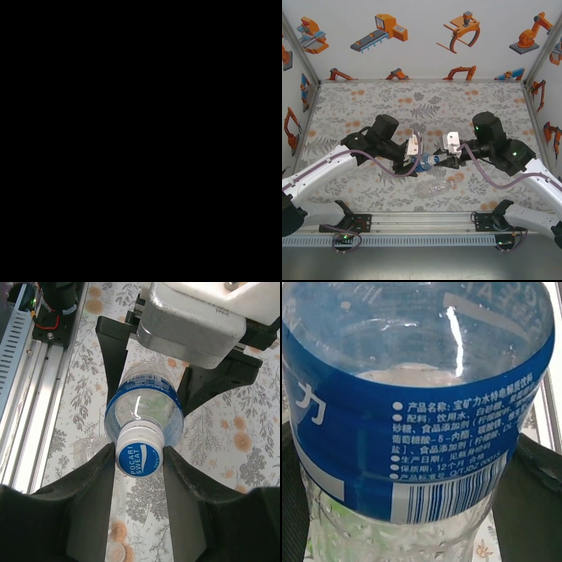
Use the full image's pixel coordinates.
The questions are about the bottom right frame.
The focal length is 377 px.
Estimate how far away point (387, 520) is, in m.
0.086
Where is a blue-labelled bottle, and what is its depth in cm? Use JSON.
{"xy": [415, 389], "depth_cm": 6.5}
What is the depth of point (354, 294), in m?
0.072
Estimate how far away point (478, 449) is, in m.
0.076
